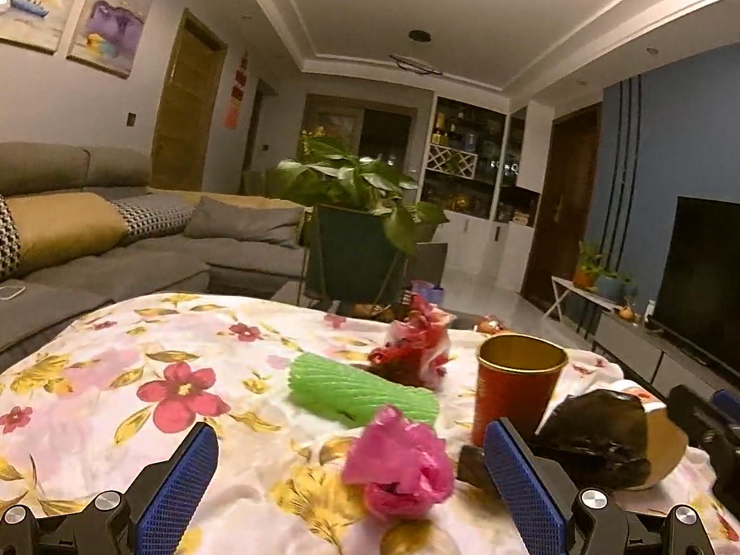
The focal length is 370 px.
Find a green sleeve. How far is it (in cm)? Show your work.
Location: (356, 393)
Edges: (287, 376), (434, 424)
Size in pixels = sqrt((434 - 287)^2 + (424 - 376)^2) = 155 px
Real size: about 11.9 cm
Distance = focal length * real size / size in pixels = 370 * 11.9 / 155 = 28.4 cm
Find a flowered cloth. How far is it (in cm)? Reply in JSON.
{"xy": [54, 377], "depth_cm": 22.1}
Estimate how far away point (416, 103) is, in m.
4.277
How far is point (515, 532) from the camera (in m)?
0.191
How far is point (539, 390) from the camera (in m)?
0.231
